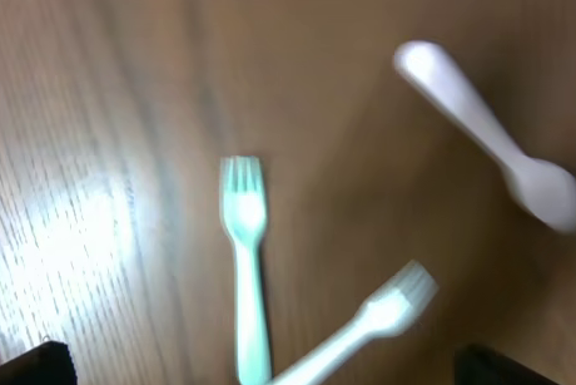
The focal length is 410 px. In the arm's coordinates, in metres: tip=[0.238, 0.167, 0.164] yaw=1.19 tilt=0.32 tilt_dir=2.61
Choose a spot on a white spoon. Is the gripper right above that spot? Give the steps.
White spoon: at (545, 188)
Going straight down, the gripper lands at: (242, 236)
Error right in the image ≈ 0.200 m
Error up in the image ≈ 0.034 m
Image right, in the arm's axes = (cos(yaw), sin(yaw)) = (cos(1.19), sin(1.19)) = (0.372, 0.928)
Image up, in the arm's axes = (-sin(yaw), cos(yaw)) = (-0.928, 0.372)
Move = error right · image right + error up · image up = 0.200 · (0.372, 0.928) + 0.034 · (-0.928, 0.372) = (0.043, 0.198) m
Target = tip + move = (0.238, 0.167) + (0.043, 0.198) = (0.281, 0.365) m
Length of the move = √(0.043² + 0.198²) = 0.203 m
Lined up (within 0.02 m)? 0.203 ≥ 0.02, so no
